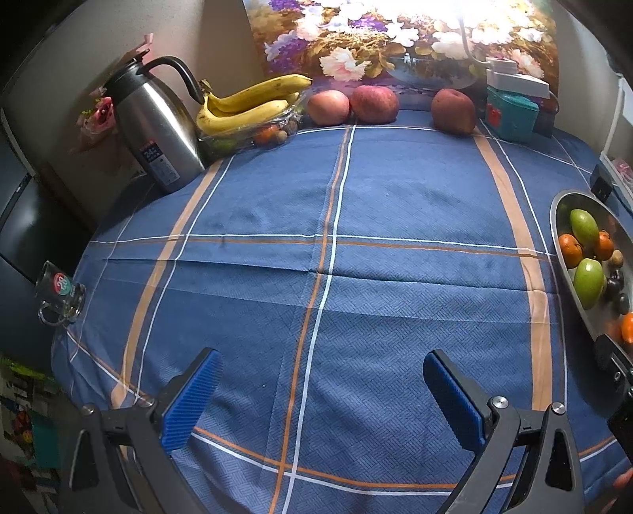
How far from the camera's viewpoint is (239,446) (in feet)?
0.515

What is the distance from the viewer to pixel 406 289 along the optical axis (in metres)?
0.196

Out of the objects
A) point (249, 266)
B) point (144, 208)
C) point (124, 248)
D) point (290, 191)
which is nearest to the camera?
point (249, 266)

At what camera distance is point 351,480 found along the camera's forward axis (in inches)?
5.15

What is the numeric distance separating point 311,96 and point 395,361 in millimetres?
405

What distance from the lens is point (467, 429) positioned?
0.063 m

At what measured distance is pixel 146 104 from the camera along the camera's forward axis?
232 mm

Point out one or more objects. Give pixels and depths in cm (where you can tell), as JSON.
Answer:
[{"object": "steel jug", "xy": [154, 131], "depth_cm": 27.0}, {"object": "flower painting", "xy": [395, 40]}]

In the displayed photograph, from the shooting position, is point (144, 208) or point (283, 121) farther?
point (144, 208)

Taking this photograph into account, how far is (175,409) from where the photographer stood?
64mm

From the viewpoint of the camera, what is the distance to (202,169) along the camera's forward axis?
1.224 feet

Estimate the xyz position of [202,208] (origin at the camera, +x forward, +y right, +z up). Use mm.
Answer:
(314, -171, 103)

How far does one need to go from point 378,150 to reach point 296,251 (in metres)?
0.186

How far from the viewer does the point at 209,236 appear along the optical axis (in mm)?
279

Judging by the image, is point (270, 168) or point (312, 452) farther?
point (270, 168)

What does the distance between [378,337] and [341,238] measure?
0.103 metres

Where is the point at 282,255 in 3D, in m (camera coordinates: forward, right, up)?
(0.239, -0.038, 0.023)

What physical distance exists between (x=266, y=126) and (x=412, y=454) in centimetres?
43.8
